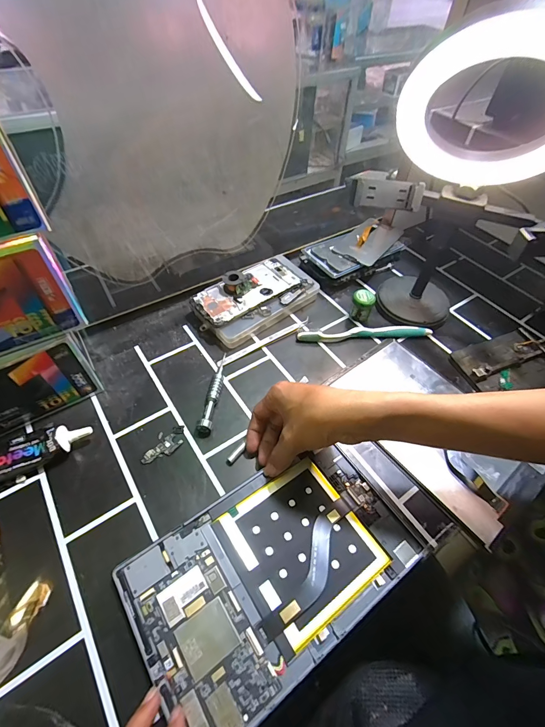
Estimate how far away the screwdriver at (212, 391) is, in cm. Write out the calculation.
Edges: (225, 354), (199, 438)
True span across the line of sight ≈ 10.5 cm
Apparent span = √((225 − 199)² + (438 − 354)²) = 88 px
Focal length ≈ 330 px
Depth = focal length × true span / apparent span = 330 × 10.5 / 88 = 39.4 cm
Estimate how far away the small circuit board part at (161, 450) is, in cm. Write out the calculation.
Edges: (146, 465), (177, 434)
True span across the line of sight ≈ 4.6 cm
Apparent span = √((177 − 146)² + (465 − 434)²) = 44 px
Depth = focal length × true span / apparent span = 330 × 4.6 / 44 = 34.5 cm
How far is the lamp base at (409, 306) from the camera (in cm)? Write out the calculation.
Edges: (376, 296), (450, 305)
True span across the line of sight ≈ 11.1 cm
Apparent span = √((450 − 376)² + (305 − 296)²) = 75 px
Depth = focal length × true span / apparent span = 330 × 11.1 / 75 = 48.8 cm
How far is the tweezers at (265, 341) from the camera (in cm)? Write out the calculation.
Edges: (220, 362), (308, 321)
True span across the line of sight ≈ 13.3 cm
Apparent span = √((308 − 220)² + (362 − 321)²) = 97 px
Depth = focal length × true span / apparent span = 330 × 13.3 / 97 = 45.2 cm
